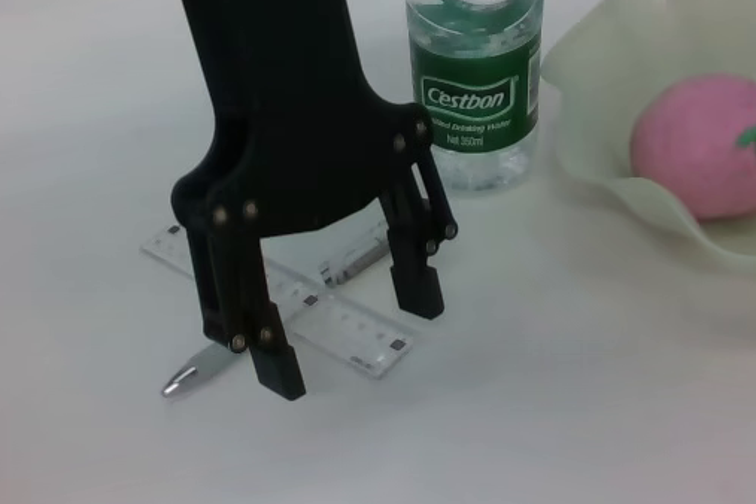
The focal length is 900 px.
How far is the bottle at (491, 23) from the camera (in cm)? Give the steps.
Physical size ≈ 5.7 cm
Opposite edges: (407, 23), (542, 23)
Apparent size = 542 - 407 = 135 px
Depth = focal length * physical size / apparent size = 900 * 5.7 / 135 = 38.0 cm
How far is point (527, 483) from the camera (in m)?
0.328
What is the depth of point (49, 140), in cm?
52.4
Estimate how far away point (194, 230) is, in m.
0.277
